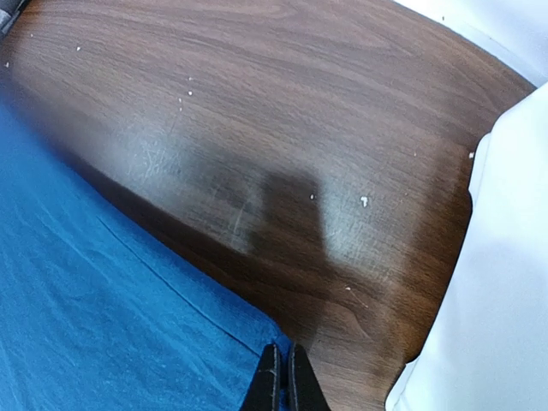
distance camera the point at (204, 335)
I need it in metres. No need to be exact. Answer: Somewhere near 0.17 metres.
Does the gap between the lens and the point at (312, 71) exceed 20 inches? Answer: no
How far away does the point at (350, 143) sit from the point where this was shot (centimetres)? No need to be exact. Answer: The camera is 18 centimetres from the point at (350, 143).
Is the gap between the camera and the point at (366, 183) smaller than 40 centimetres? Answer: yes
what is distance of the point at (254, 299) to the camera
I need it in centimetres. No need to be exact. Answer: Looks like 17 centimetres.
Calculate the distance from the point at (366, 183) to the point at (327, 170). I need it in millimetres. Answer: 26 millimetres or so.
